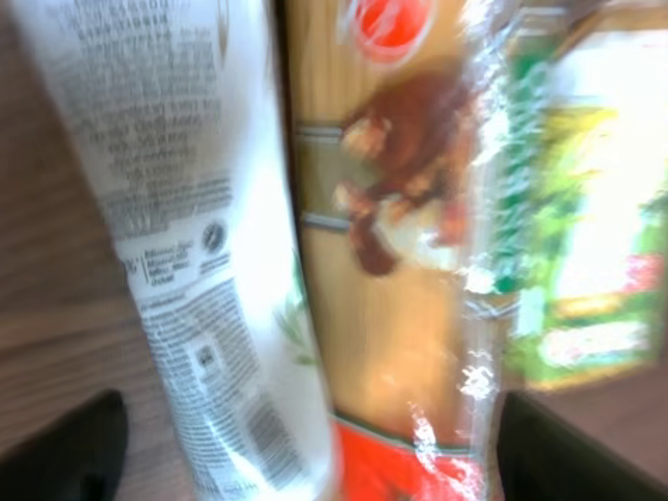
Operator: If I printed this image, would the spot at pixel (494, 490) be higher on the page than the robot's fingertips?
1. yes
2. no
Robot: 2. no
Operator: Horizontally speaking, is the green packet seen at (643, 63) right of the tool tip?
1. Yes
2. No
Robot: 1. Yes
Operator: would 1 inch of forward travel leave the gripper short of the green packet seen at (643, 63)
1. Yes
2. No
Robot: 1. Yes
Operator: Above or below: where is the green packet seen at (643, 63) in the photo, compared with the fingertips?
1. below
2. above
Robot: 2. above
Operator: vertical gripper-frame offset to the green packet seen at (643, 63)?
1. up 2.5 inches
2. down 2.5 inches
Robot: 1. up 2.5 inches
